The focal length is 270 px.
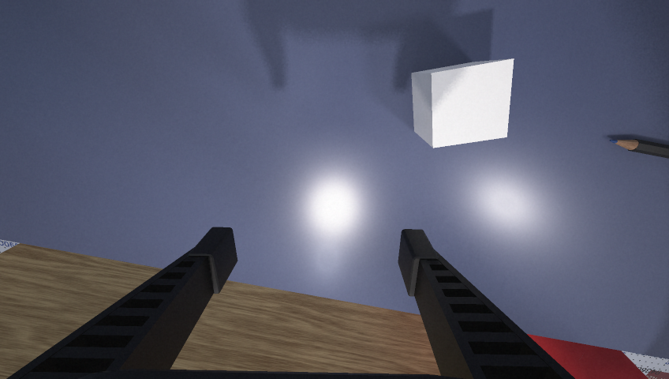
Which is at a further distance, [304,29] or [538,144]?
[538,144]

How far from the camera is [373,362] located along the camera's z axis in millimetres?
540

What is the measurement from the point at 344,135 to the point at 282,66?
0.071 meters

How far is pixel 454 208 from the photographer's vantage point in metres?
0.246

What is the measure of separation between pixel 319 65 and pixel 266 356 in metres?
0.527

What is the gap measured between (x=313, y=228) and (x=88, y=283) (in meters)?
0.626

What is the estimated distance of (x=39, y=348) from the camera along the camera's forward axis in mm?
451

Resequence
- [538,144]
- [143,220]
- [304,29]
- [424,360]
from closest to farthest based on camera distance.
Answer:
[304,29] → [538,144] → [143,220] → [424,360]

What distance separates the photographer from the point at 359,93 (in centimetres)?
21.0

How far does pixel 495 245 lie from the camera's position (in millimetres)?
260

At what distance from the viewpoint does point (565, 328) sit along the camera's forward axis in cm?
29.9

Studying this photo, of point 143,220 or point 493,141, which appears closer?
point 493,141

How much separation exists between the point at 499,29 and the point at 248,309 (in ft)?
2.088

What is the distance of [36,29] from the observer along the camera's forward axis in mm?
202

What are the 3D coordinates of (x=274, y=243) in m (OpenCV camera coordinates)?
(-0.061, 0.055, 0.271)

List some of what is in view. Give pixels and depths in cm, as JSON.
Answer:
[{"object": "block", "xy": [462, 102], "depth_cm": 15.9}]

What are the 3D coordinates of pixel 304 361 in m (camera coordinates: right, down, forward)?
(-0.057, 0.331, 0.516)

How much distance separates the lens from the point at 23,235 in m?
0.281
